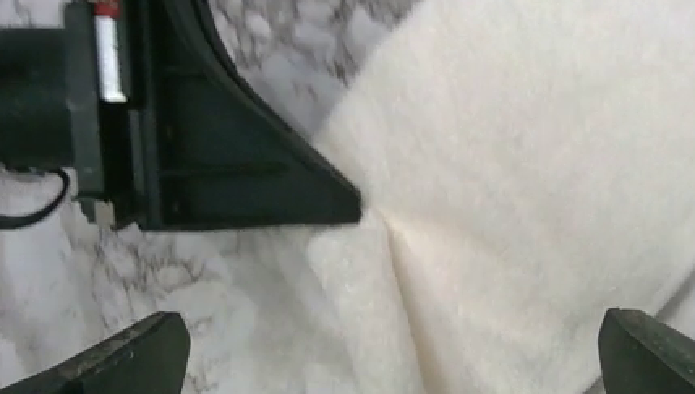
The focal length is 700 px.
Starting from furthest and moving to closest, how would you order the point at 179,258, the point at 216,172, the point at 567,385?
the point at 179,258, the point at 216,172, the point at 567,385

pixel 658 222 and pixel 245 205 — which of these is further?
pixel 245 205

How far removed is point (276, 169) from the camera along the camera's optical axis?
287mm

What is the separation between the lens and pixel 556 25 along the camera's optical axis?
263 millimetres

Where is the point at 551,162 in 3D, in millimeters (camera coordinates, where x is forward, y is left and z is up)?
(251, -75, 12)

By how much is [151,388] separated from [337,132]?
0.194m

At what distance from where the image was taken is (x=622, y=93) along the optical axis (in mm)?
242

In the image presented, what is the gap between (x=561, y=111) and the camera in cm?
25.3

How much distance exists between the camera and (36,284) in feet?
1.413

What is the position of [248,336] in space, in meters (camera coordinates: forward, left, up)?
(0.328, 0.045, -0.065)

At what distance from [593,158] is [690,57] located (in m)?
0.047

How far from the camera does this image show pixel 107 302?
0.390 metres

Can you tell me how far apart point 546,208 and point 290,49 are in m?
0.173

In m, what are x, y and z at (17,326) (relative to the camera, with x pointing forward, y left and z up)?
(0.430, 0.192, -0.077)

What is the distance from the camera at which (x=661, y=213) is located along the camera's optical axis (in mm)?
228

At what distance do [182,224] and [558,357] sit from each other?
0.499ft

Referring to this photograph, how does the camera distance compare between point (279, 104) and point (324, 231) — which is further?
point (279, 104)

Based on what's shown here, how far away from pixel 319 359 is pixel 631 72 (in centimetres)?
17.1

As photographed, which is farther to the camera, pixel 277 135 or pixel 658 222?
pixel 277 135

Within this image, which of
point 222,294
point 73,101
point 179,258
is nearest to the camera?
point 73,101

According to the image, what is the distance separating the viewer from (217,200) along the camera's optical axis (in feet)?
0.953

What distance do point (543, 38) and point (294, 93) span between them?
13.7 centimetres

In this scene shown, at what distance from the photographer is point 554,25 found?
0.263 metres
